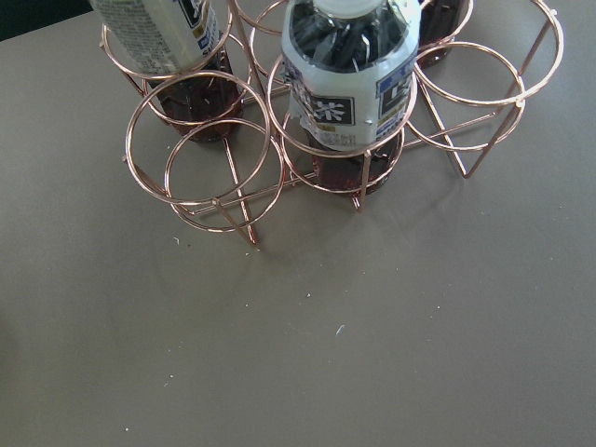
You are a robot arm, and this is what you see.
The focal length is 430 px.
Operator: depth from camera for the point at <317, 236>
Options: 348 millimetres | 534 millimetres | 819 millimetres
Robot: 348 millimetres
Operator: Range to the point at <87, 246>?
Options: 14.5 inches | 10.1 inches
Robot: 14.5 inches
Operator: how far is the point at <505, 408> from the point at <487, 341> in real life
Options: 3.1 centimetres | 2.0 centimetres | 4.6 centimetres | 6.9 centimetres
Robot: 4.6 centimetres
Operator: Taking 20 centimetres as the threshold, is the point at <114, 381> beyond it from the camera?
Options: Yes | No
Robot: Yes
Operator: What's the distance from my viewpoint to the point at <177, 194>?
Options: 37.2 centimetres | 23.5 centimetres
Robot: 37.2 centimetres
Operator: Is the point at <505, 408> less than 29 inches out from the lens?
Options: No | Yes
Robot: Yes
